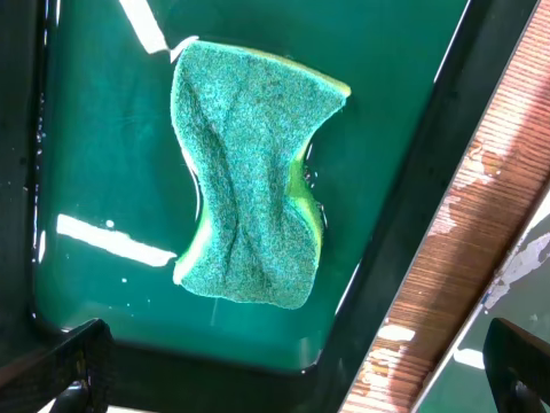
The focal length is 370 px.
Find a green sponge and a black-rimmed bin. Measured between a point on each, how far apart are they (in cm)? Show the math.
Green sponge: pixel (248, 172), depth ≈ 15.6 cm
Black-rimmed bin: pixel (1, 172), depth ≈ 15.9 cm
Difference across the image ≈ 10.7 cm
Depth difference = 15.9 - 15.6 = 0.3 cm
Total distance = √(difference across the image² + depth difference²) = √(10.7² + 0.3²) = 10.7 cm
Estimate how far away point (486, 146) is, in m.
0.194
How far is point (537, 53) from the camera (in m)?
0.177
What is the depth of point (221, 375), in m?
0.226
